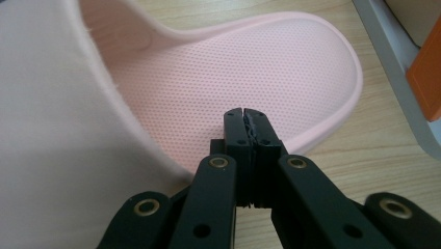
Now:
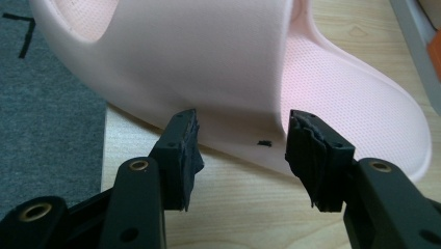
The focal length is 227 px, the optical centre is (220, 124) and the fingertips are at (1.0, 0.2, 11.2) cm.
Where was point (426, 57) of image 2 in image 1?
[407, 87]
